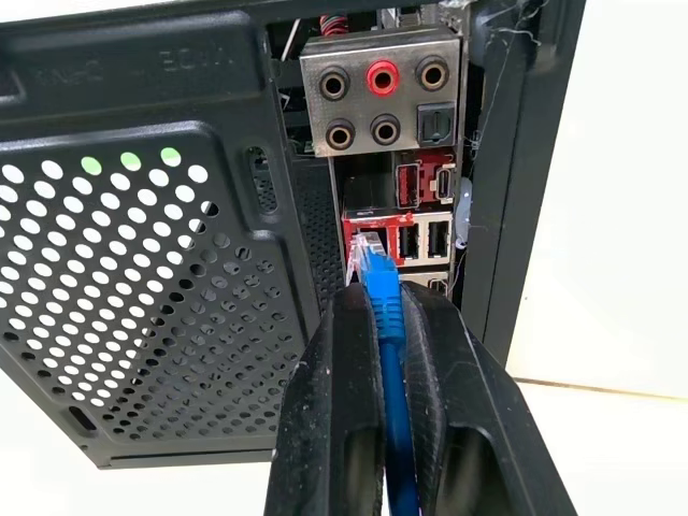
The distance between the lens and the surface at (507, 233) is 0.12 meters.
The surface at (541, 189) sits 0.11 meters from the camera.
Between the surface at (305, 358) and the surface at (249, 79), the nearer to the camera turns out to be the surface at (305, 358).
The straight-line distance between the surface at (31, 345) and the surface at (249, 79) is 0.13 meters.
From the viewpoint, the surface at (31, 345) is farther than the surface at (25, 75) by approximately 0.06 meters.
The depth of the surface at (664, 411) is 0.20 meters.
